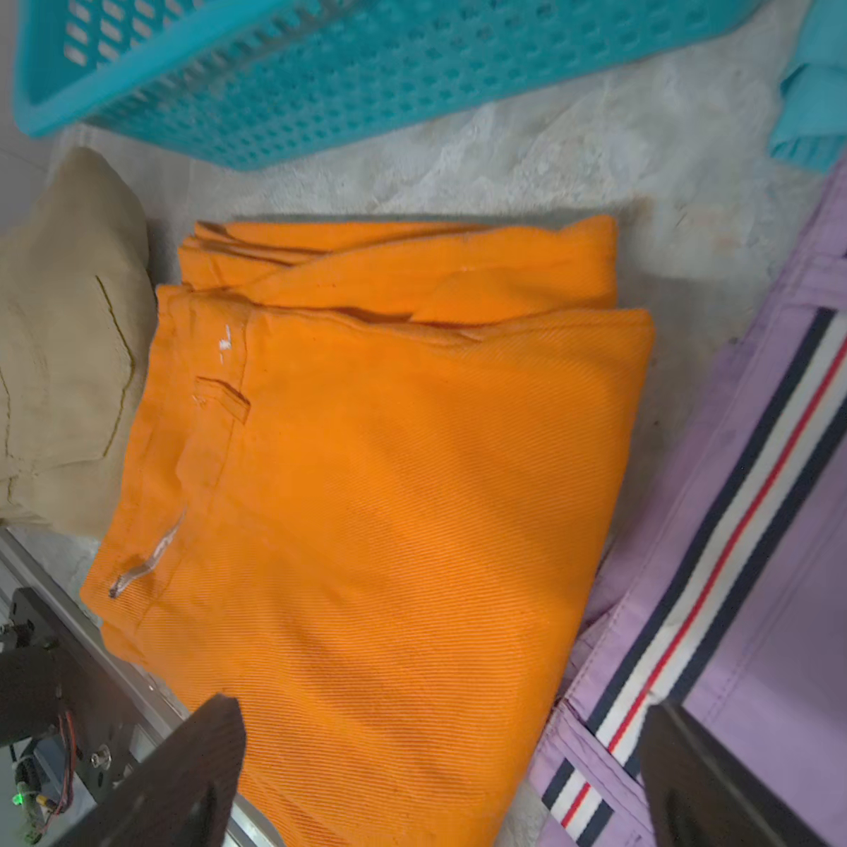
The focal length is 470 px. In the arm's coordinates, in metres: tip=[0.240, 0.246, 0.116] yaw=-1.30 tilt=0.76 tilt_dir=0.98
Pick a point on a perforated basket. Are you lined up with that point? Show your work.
Perforated basket: at (245, 83)
Spot straight below the gripper: (568, 615)
Gap right in the picture ≈ -0.118 m
Gap up in the picture ≈ 0.195 m
Picture right, in the arm's axes = (cos(yaw), sin(yaw)) = (cos(-1.30), sin(-1.30)) = (0.267, -0.964)
Picture up, in the arm's axes = (-sin(yaw), cos(yaw)) = (0.964, 0.267)
Move = gap right × picture right + gap up × picture up = -0.118 × (0.267, -0.964) + 0.195 × (0.964, 0.267) = (0.156, 0.166) m
Goal = tip + move = (0.240, 0.246) + (0.156, 0.166) = (0.396, 0.412) m
Length of the move = √(0.156² + 0.166²) = 0.228 m
Lined up (within 0.02 m)? 0.228 ≥ 0.02, so no
